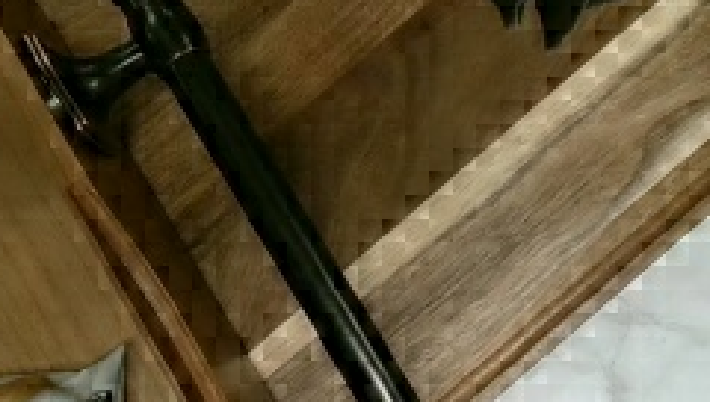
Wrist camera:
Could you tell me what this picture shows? It's a close-up of brown wooden surfaces with a glossy dark bar running across them, a pale marbled surface in one corner and part of a shiny item in another.
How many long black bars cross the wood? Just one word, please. One
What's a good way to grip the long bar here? Close the fingers around its middle.
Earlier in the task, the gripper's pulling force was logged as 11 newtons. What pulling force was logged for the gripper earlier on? The logged pulling force was 11 newtons.
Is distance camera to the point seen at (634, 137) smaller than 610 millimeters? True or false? True.
